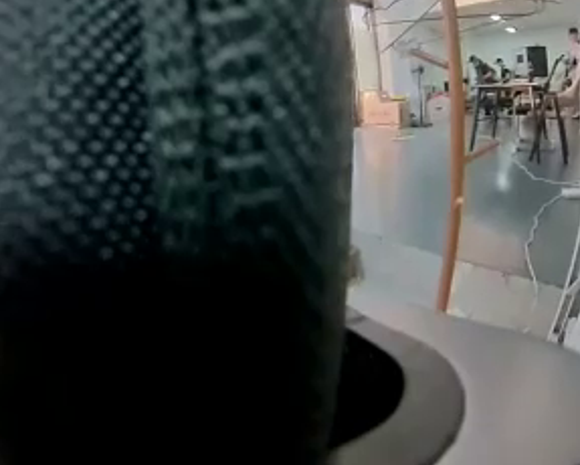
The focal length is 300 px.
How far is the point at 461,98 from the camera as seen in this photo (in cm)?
61.3

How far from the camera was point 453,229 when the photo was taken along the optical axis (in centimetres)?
74.0

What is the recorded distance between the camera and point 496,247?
1524 millimetres

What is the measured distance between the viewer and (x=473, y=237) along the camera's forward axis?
1.658m

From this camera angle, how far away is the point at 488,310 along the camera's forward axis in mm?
1410

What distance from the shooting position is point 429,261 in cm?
159.0

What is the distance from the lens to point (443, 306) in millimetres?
847
